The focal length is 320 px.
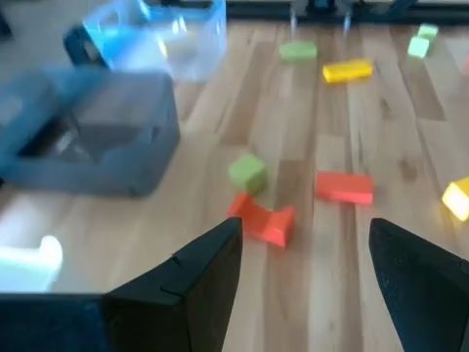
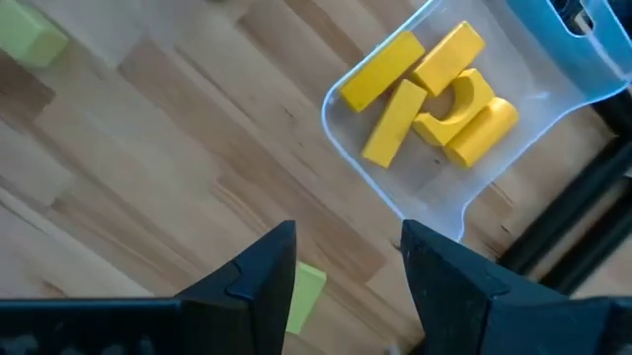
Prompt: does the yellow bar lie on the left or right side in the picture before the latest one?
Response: Right

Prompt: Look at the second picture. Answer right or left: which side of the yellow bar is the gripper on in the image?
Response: Left

